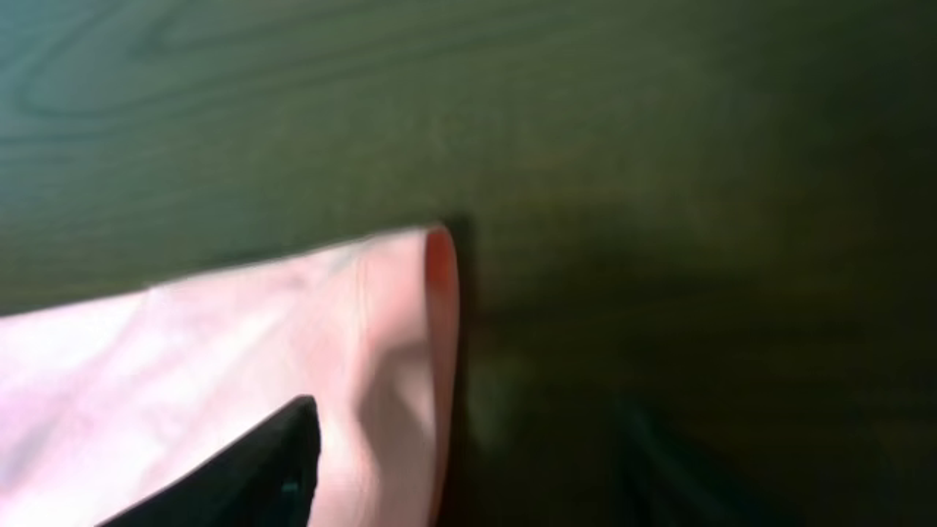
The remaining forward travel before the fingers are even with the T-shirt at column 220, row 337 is 4.1 centimetres.
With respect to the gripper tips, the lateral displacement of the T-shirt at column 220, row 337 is 6.9 centimetres to the left.
